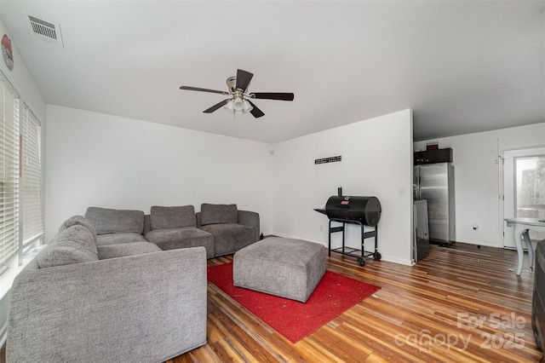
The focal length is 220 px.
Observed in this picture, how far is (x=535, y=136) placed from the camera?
421 centimetres

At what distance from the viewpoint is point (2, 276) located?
1824mm

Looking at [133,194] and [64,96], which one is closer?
[64,96]

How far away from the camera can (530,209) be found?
4.23 meters

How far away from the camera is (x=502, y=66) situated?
2254mm

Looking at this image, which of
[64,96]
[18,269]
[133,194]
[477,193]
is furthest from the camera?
[477,193]

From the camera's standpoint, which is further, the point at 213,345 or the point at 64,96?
the point at 64,96

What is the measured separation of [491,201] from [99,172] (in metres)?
7.54

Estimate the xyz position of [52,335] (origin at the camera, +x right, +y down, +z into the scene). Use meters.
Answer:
(-1.16, 0.81, 1.17)

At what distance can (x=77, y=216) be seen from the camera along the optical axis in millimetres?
2398

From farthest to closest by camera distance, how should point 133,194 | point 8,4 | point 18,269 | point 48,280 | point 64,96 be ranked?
1. point 133,194
2. point 64,96
3. point 18,269
4. point 8,4
5. point 48,280

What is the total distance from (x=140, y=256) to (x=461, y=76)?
3537mm

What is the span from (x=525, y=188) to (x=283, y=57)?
5416 millimetres

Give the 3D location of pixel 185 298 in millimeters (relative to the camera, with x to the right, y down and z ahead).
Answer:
(-602, 807, 1528)

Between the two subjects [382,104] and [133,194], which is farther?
[133,194]

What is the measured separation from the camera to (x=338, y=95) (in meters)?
2.98

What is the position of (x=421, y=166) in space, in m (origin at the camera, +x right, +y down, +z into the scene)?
(3.34, -0.33, 4.98)

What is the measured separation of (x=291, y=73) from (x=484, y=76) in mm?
2141

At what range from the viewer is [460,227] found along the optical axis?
5020 millimetres

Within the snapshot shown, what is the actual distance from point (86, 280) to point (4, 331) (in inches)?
48.3

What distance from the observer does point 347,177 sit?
428cm

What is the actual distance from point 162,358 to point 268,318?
0.89 metres

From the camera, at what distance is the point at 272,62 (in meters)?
2.19
